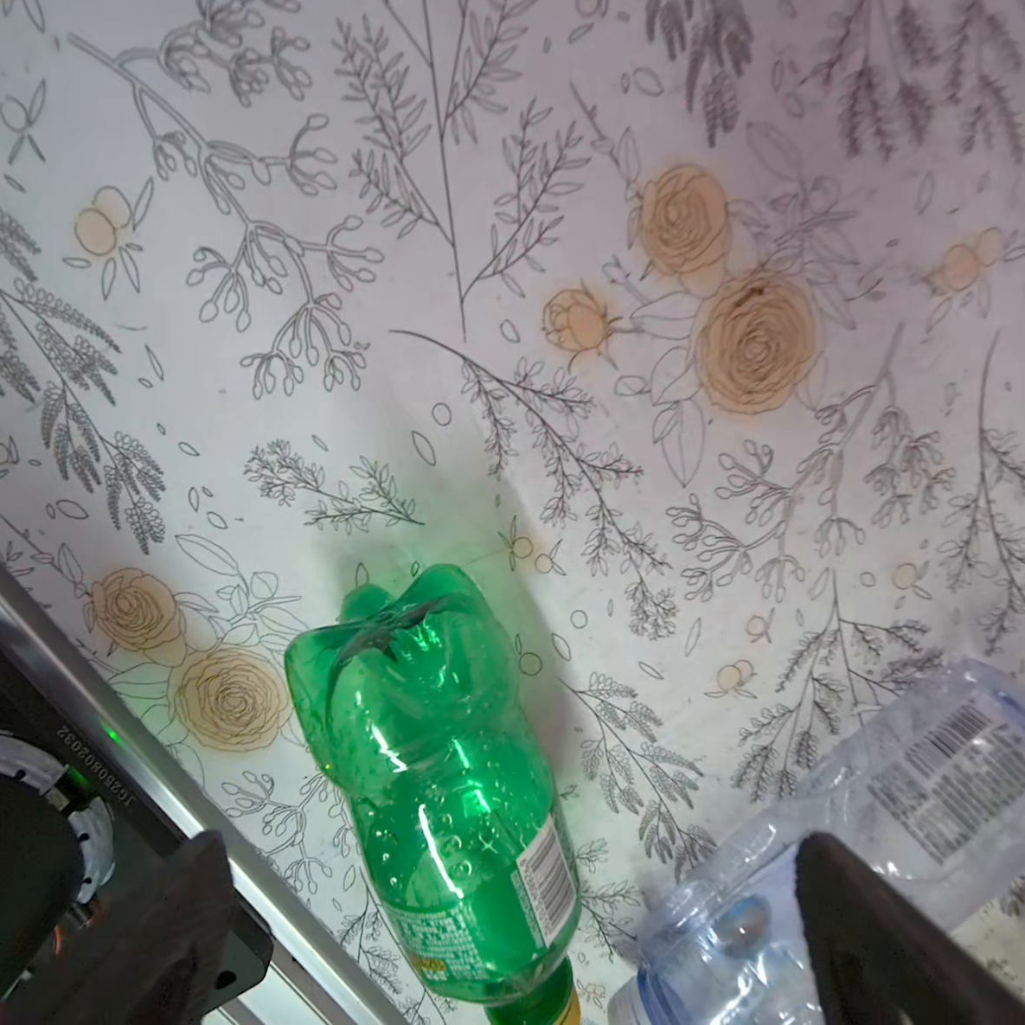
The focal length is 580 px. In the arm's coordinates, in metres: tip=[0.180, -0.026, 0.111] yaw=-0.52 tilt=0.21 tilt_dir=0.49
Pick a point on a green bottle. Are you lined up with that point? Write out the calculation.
Green bottle: pixel (405, 676)
Going straight down, the gripper lands at: (488, 606)
Error right in the image ≈ -0.022 m
Error up in the image ≈ 0.001 m
Image right, in the arm's axes = (cos(yaw), sin(yaw)) = (cos(-0.52), sin(-0.52)) = (0.868, -0.497)
Image up, in the arm's axes = (-sin(yaw), cos(yaw)) = (0.497, 0.868)
Move = error right × image right + error up × image up = -0.022 × (0.868, -0.497) + 0.001 × (0.497, 0.868) = (-0.019, 0.012) m
New position = tip + move = (0.180, -0.026) + (-0.019, 0.012) = (0.161, -0.014) m
Length of the move = √((-0.019)² + 0.012²) = 0.022 m
Lined up (within 0.02 m)? 0.022 ≥ 0.02, so no
